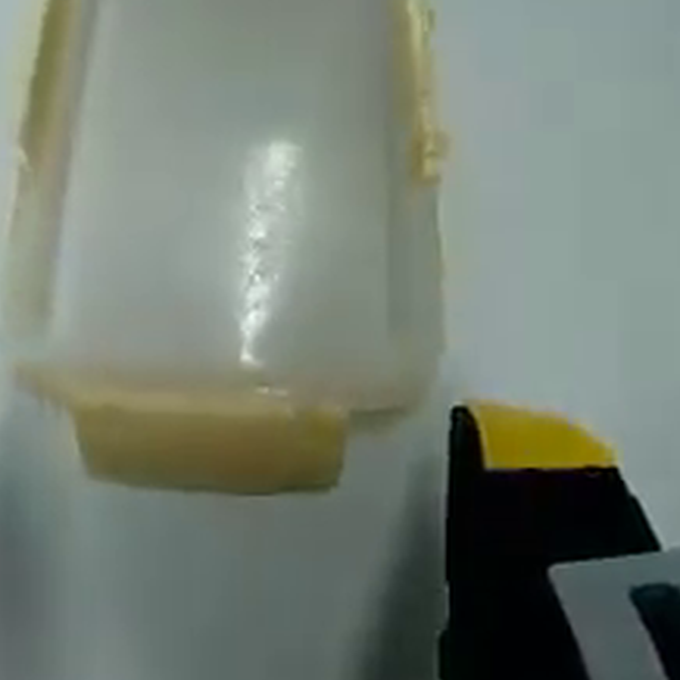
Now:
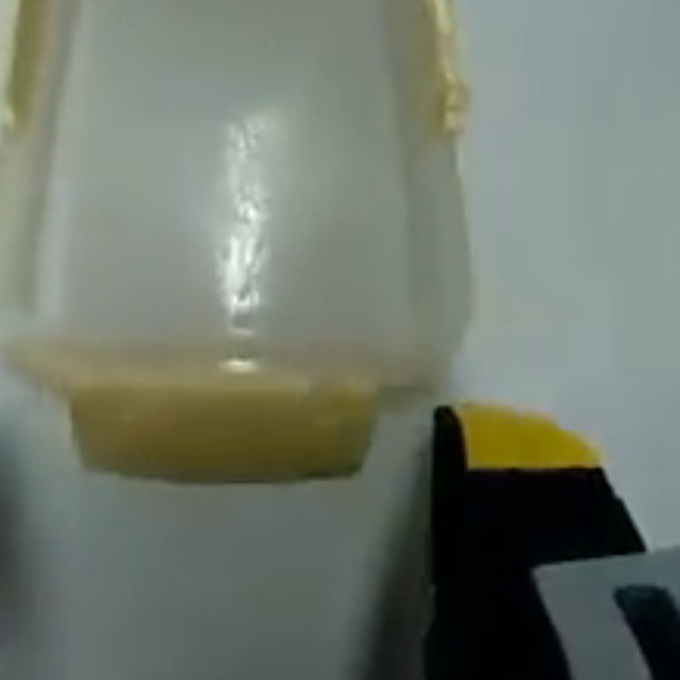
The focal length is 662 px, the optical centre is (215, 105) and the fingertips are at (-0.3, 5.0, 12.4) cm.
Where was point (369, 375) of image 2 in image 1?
[345, 402]
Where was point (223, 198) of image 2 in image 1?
[225, 230]
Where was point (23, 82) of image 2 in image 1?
[37, 126]
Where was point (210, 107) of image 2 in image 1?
[216, 145]
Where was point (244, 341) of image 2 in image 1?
[233, 367]
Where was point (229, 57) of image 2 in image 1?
[233, 99]
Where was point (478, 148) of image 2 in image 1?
[459, 184]
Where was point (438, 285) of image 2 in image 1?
[414, 320]
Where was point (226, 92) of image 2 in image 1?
[231, 130]
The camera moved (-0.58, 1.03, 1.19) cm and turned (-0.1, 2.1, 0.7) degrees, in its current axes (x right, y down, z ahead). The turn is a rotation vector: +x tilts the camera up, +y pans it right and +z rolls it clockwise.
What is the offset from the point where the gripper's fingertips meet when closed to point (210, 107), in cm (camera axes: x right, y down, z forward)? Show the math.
In image 1: (216, 145)
Lens distortion: small
Corrected for the turn = (216, 145) rotated by (0.1, -2.1, -0.7) degrees = (192, 144)
Shift in y = 144 - 107 = 37 px
Pixels from centre = 144 - 105 = 39 px
Depth = (focal length · move down - pixels from centre · move ahead) / shift = (662 · 1.03 - 39 · 1.19) / 37 = (681.86 - 46.41) / 37 = 635.45 / 37 = 17.2 cm
Right of the camera = (x - centre x) · depth / focal length = (210 - 215) · 17.2 / 662 = -0.1 cm
Down from the camera = (y - centre y) · depth / focal length = (107 - 105) · 17.2 / 662 = 0.1 cm
Offset = (right, down, depth) - fingertips = (-0.1, 0.1, 17.2) - (-0.3, 5.0, 12.4) = (0.2, -4.9, 4.8) cm
Between the fingers? no
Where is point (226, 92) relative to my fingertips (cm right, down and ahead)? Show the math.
In image 1: (231, 130)
Lens distortion: small
Corrected for the turn = (231, 130) rotated by (0.1, -2.1, -0.7) degrees = (207, 129)
Shift in y = 129 - 92 = 37 px
Pixels from centre = 129 - 105 = 24 px
Depth = (focal length · move down - pixels from centre · move ahead) / shift = (662 · 1.03 - 24 · 1.19) / 37 = (681.86 - 28.56) / 37 = 653.3 / 37 = 17.7 cm
Right of the camera = (x - centre x) · depth / focal length = (226 - 215) · 17.7 / 662 = 0.3 cm
Down from the camera = (y - centre y) · depth / focal length = (92 - 105) · 17.7 / 662 = -0.3 cm
Offset = (right, down, depth) - fingertips = (0.3, -0.3, 17.7) - (-0.3, 5.0, 12.4) = (0.6, -5.3, 5.3) cm
Between the fingers? no
